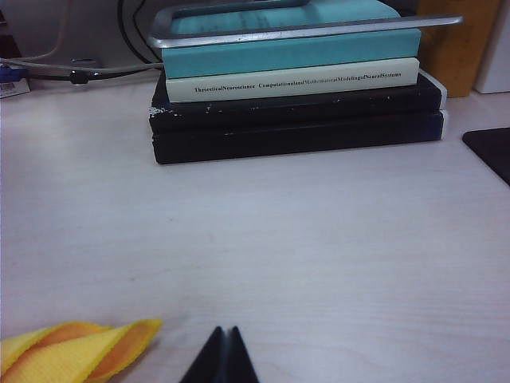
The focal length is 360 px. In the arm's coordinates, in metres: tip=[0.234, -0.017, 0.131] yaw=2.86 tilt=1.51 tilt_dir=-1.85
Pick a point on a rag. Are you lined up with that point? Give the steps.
Rag: pixel (76, 351)
Spot straight below the gripper: below the picture
Offset right in the picture ≈ -0.095 m
Offset up in the picture ≈ 0.049 m
Picture right, in the arm's axes = (cos(yaw), sin(yaw)) = (cos(2.86), sin(2.86)) = (-0.961, 0.278)
Picture up, in the arm's axes = (-sin(yaw), cos(yaw)) = (-0.278, -0.961)
Move = offset right · picture right + offset up · picture up = -0.095 · (-0.961, 0.278) + 0.049 · (-0.278, -0.961) = (0.078, -0.073) m
New position = tip + move = (0.234, -0.017) + (0.078, -0.073) = (0.312, -0.090) m
Length of the move = √(0.078² + (-0.073)²) = 0.107 m
Lined up (within 0.02 m)? 0.107 ≥ 0.02, so no
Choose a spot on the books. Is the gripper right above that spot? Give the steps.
Books: pixel (295, 91)
Spot straight below the gripper: below the picture
Offset right in the picture ≈ 0.034 m
Offset up in the picture ≈ 0.298 m
Picture right, in the arm's axes = (cos(yaw), sin(yaw)) = (cos(2.86), sin(2.86)) = (-0.961, 0.278)
Picture up, in the arm's axes = (-sin(yaw), cos(yaw)) = (-0.278, -0.961)
Move = offset right · picture right + offset up · picture up = 0.034 · (-0.961, 0.278) + 0.298 · (-0.278, -0.961) = (-0.116, -0.277) m
New position = tip + move = (0.234, -0.017) + (-0.116, -0.277) = (0.118, -0.294) m
Length of the move = √((-0.116)² + (-0.277)²) = 0.300 m
Lined up (within 0.02 m)? 0.300 ≥ 0.02, so no
